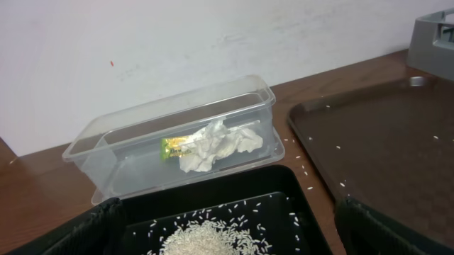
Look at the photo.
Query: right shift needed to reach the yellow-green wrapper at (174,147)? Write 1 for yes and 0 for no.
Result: 0
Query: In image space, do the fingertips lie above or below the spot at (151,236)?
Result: Above.
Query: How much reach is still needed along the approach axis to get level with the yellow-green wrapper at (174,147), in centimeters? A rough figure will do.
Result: Approx. 23 cm.
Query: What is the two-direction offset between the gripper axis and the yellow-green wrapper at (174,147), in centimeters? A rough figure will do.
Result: 8 cm left, then 11 cm down.
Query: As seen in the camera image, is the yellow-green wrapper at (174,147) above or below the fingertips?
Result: Above.
